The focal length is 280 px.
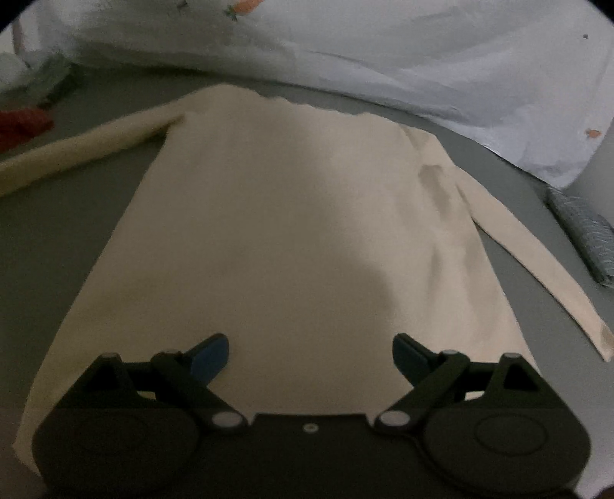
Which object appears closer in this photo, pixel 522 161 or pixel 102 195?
pixel 102 195

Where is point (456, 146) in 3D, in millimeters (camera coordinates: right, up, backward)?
(291, 227, -485)

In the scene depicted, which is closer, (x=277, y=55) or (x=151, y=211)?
(x=151, y=211)

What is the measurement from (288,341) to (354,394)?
0.052 metres

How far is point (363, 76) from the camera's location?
0.446 meters

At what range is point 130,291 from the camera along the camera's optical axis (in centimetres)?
16.7

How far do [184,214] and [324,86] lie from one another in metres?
0.400

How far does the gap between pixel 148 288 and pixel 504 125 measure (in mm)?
713

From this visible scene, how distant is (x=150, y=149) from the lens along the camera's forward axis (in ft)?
0.869

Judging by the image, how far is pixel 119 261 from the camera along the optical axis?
0.582 ft

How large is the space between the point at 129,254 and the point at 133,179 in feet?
0.317

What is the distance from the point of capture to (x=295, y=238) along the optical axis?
22.4 cm

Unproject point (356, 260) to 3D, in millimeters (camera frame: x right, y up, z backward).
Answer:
(37, 1, -223)

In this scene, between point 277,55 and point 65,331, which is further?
point 277,55

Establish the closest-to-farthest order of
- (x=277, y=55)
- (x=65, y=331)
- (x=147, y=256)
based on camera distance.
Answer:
(x=65, y=331), (x=147, y=256), (x=277, y=55)

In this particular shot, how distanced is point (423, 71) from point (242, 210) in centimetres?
45.3

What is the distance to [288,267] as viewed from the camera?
8.12 inches

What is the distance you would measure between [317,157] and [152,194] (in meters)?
0.174

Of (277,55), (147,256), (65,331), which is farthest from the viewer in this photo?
(277,55)

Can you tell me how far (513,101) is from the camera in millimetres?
425

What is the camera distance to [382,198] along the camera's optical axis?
11.02 inches

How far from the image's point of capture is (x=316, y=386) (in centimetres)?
15.9

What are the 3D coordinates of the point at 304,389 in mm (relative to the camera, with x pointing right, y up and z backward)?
(-2, -74, -157)
